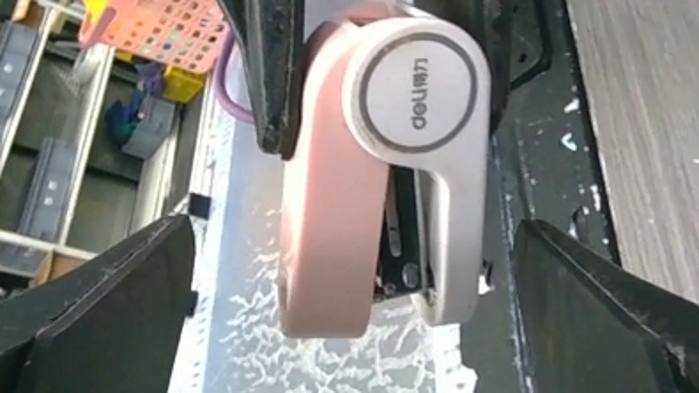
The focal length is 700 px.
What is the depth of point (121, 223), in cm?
407.1
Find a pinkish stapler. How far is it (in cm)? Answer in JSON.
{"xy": [384, 172], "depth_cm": 12.2}
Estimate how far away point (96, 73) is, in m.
4.234
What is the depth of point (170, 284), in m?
0.133
